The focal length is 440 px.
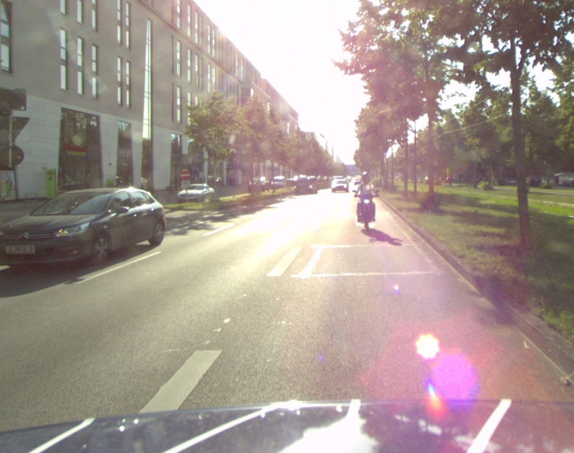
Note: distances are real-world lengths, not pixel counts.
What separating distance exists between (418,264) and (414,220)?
6.47 metres

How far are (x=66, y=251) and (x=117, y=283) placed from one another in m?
1.22

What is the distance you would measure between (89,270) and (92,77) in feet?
113

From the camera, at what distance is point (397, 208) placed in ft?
63.9

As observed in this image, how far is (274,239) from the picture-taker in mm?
12897

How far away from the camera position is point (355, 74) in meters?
16.7

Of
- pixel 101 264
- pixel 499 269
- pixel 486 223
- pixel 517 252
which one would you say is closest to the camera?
pixel 499 269

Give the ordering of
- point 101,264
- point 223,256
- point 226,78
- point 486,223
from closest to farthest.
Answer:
point 101,264, point 223,256, point 486,223, point 226,78

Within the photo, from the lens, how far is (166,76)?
52045 mm

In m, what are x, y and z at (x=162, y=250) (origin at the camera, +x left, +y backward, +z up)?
(2.98, -11.90, -0.55)

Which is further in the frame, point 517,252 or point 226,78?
point 226,78

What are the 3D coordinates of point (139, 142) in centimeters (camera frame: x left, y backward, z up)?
(1421, -4673, 855)

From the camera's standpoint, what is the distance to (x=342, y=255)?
31.5ft

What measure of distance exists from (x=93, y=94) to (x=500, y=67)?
3860 cm

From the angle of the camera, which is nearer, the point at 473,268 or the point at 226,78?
the point at 473,268

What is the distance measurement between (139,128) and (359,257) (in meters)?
41.8

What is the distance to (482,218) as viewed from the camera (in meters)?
14.9

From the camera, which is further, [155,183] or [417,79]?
[155,183]

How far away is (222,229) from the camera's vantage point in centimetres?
1595

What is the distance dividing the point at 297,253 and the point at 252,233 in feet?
14.0

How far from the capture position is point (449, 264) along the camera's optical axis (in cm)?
739

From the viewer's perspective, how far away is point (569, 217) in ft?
47.7

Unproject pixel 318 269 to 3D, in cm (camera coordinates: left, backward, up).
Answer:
(-67, -840, -78)
